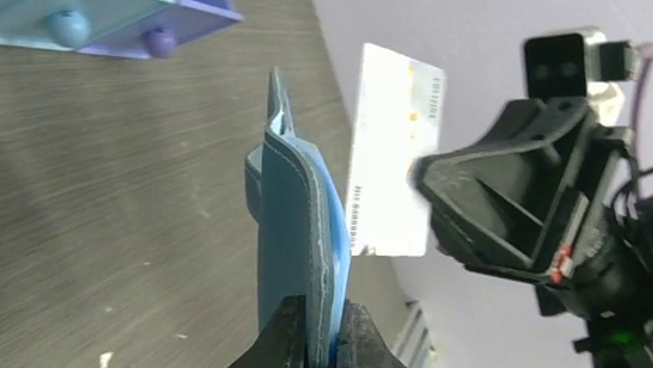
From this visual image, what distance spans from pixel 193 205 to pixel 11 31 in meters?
0.164

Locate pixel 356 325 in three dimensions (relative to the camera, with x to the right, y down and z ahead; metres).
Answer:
(0.006, 0.028, 0.119)

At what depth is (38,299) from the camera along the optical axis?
0.288m

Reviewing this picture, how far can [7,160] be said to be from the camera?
11.62 inches

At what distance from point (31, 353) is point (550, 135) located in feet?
0.895

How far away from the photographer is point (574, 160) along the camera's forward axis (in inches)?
12.59

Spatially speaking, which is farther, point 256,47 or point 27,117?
point 256,47

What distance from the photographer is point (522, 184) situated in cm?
31.3

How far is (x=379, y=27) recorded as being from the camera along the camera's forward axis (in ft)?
2.517

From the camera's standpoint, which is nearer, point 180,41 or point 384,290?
point 180,41

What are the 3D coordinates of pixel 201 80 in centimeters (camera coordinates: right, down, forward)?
(-9.7, -7.9, 48.0)

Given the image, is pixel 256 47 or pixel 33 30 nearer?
pixel 33 30

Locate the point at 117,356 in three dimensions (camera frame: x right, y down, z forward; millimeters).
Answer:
(-113, 94, 323)

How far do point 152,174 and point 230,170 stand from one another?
96mm

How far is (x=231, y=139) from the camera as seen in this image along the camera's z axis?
1.633ft

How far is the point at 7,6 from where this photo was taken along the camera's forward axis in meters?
0.267

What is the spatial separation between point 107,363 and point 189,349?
7.0 cm

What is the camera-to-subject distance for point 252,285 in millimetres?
467

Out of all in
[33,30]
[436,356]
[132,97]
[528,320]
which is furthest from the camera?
[436,356]

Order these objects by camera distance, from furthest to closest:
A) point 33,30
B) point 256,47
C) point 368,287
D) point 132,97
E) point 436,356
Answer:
point 436,356
point 368,287
point 256,47
point 132,97
point 33,30

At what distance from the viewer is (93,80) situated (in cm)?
36.7

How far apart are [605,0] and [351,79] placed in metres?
0.303

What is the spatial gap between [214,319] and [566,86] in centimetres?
26.9
